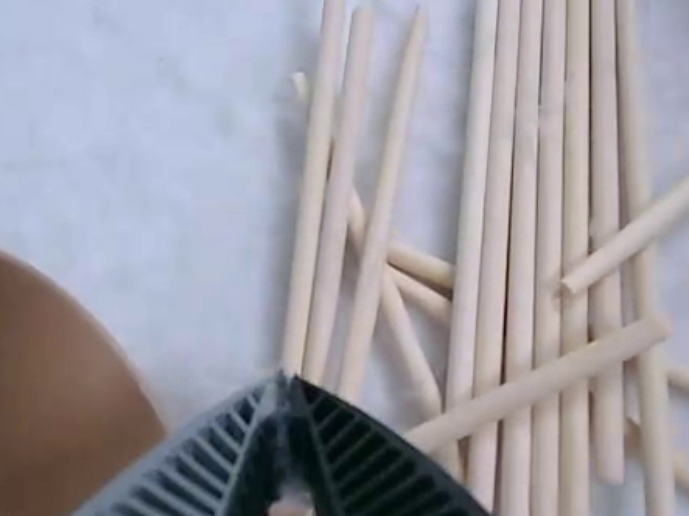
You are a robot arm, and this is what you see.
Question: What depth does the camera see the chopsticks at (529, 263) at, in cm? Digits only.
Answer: 15.1

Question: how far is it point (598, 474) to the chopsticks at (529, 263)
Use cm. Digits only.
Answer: 4.4

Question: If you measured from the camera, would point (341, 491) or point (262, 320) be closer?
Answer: point (341, 491)

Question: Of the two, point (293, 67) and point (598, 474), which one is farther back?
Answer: point (293, 67)

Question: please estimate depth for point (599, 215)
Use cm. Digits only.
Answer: 15.6

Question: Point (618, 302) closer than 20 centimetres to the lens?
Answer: yes

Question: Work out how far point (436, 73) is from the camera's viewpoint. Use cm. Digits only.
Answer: 17.9

